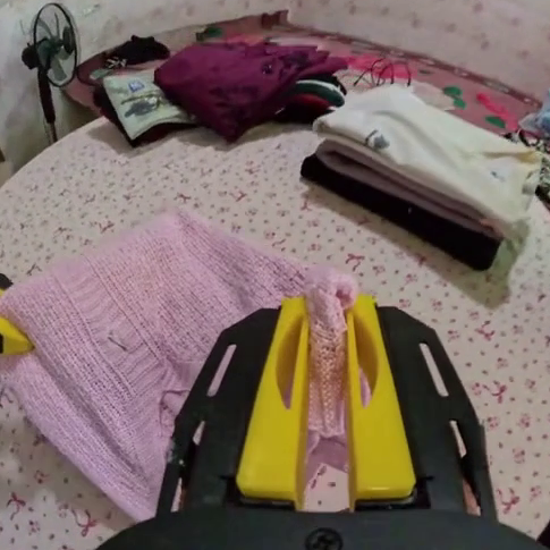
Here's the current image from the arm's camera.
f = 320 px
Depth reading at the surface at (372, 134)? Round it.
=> 48 centimetres.
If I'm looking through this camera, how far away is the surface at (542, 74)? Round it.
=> 155 centimetres.
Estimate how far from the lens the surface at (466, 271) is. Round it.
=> 46 centimetres.
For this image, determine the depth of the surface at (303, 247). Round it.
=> 50 centimetres.
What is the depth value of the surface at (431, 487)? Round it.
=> 5 centimetres.
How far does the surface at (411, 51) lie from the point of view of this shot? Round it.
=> 211 centimetres.
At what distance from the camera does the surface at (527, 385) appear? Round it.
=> 33 centimetres.
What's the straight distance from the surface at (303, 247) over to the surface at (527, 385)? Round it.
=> 40 centimetres.
